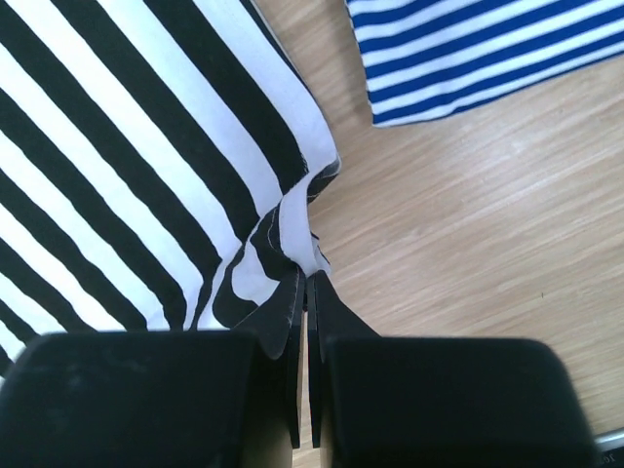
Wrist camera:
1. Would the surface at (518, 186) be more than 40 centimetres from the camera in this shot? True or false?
false
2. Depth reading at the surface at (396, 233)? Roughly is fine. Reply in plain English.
In this image, the depth of the surface at (396, 233) is roughly 21 centimetres.
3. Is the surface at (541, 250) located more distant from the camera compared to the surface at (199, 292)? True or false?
false
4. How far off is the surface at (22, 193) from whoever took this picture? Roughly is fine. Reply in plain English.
The surface at (22, 193) sits 22 centimetres from the camera.
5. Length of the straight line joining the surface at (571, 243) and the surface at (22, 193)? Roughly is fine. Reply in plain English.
Measured point to point, the surface at (571, 243) and the surface at (22, 193) are 31 centimetres apart.
